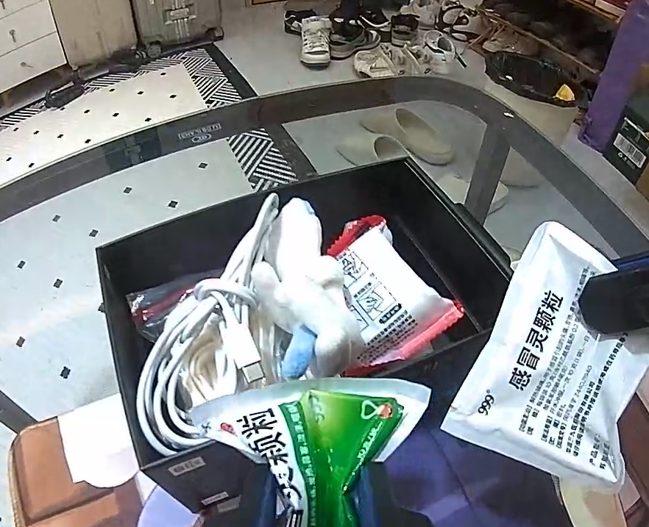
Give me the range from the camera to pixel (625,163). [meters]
about 1.184m

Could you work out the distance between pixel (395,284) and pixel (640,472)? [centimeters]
about 19.0cm

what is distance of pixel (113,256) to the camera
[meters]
about 0.206m

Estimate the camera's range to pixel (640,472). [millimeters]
about 199mm

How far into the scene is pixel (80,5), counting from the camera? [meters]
about 1.338m

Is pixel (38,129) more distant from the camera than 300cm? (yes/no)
no

